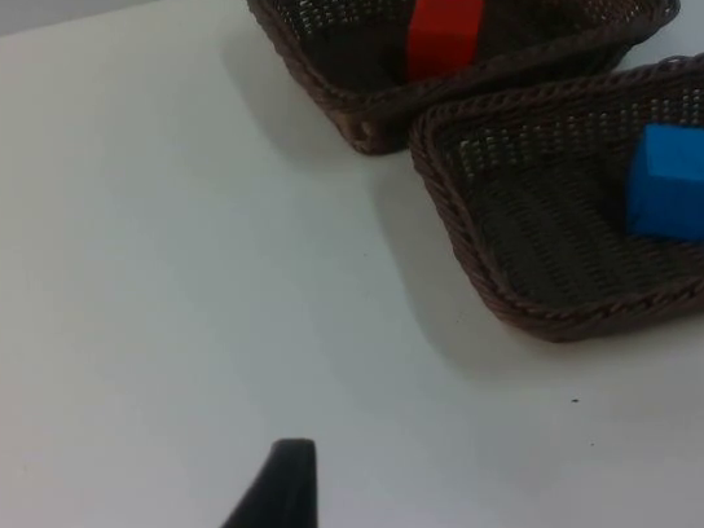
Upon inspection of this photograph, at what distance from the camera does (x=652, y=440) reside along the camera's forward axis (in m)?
0.433

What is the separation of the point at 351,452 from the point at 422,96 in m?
0.236

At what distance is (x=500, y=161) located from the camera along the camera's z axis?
1.789ft

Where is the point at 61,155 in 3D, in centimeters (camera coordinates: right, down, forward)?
(-21.5, -8.0, 58.8)

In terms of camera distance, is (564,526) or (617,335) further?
(617,335)

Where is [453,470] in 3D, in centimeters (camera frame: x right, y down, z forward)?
(5.4, 11.0, 42.1)

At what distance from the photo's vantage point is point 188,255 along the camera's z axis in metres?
0.522

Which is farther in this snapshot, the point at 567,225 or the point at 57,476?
the point at 567,225

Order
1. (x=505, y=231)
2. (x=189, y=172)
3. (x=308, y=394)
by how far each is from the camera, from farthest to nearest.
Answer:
(x=189, y=172) > (x=505, y=231) > (x=308, y=394)

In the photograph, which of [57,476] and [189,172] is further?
[189,172]

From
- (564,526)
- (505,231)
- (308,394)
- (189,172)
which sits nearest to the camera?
(564,526)

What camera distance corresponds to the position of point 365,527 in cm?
40.1

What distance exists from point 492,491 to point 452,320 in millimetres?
111

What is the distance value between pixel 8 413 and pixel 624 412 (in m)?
0.344

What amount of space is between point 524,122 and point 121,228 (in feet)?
0.923

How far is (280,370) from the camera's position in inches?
18.23

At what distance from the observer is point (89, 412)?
446 mm

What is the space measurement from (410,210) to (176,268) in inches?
6.43

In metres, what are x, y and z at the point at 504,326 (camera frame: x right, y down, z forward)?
(0.092, 0.038, 0.482)

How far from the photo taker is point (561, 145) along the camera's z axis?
0.550 metres

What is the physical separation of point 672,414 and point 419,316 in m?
0.151

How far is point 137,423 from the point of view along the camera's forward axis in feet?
1.447

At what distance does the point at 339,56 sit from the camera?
2.101 feet
